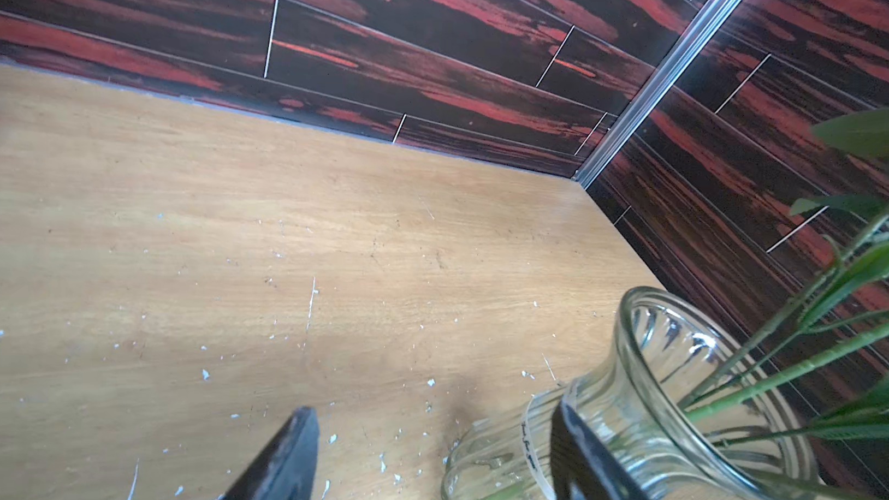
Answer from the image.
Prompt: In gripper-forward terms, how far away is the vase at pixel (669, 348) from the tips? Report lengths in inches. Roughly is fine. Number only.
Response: 3

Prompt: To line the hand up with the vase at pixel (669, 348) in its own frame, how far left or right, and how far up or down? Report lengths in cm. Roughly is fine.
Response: right: 13, down: 7

